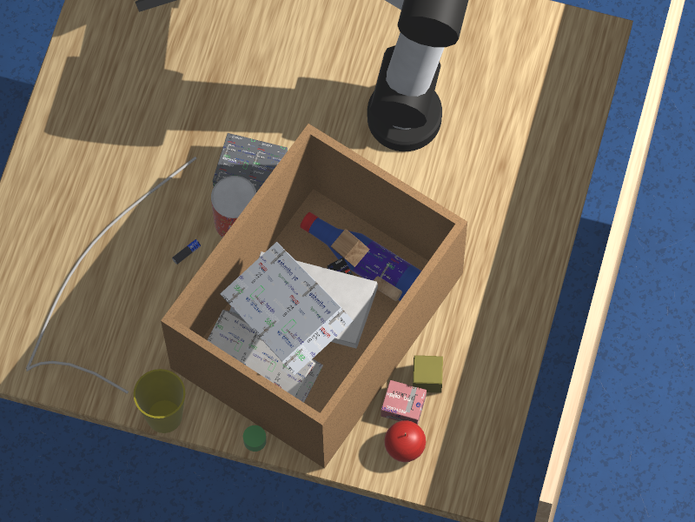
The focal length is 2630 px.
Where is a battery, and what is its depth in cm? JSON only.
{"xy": [186, 251], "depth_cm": 429.1}
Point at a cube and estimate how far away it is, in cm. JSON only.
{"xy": [350, 247], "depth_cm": 412.1}
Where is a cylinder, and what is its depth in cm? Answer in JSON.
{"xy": [254, 438], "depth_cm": 416.2}
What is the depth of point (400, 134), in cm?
434.3
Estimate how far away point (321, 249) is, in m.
4.303
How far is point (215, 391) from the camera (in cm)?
418.0
